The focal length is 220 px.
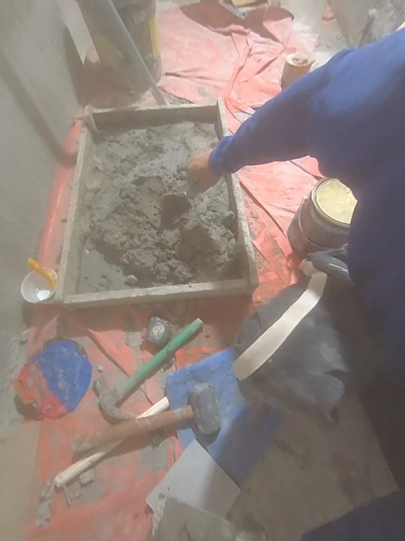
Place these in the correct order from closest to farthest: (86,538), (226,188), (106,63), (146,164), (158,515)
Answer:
(158,515)
(86,538)
(226,188)
(146,164)
(106,63)

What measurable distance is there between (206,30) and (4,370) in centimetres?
177.2

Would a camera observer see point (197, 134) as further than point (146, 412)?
Yes

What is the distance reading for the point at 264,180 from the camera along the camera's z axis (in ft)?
2.680

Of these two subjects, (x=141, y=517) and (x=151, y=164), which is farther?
(x=151, y=164)

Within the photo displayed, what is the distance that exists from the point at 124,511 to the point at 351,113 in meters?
0.812

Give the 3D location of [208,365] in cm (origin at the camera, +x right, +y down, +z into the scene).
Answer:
(1.5, 23.8, 56.1)

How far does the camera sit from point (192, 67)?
3.569 ft

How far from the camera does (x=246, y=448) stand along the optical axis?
0.541 metres

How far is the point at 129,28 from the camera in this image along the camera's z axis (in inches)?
32.41

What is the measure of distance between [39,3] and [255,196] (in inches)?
37.45

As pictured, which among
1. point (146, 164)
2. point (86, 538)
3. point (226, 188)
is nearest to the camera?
point (86, 538)

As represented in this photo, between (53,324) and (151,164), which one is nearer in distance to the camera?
(53,324)

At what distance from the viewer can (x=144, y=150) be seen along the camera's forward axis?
0.814 meters

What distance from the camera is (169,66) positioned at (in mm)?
1080

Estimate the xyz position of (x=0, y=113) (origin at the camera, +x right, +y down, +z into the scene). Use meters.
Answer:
(-0.535, -0.416, 0.589)

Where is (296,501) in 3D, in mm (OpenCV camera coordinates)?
(217, 532, 512)

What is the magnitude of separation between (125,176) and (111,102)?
0.507 m

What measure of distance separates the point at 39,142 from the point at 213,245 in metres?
0.656

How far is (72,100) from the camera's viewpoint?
908 mm

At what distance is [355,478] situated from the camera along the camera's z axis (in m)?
0.513

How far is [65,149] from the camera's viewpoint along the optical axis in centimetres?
83.8

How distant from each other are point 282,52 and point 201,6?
53.8 cm
